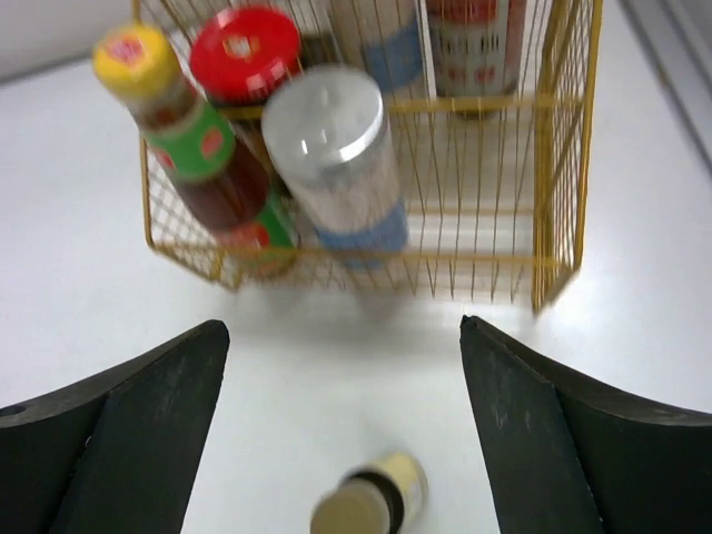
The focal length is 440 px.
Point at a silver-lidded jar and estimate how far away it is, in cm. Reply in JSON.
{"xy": [325, 122], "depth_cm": 19.5}
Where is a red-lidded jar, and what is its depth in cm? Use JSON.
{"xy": [246, 49], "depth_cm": 24.3}
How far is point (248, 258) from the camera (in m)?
0.31
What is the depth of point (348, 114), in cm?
19.4
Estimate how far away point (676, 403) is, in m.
0.29
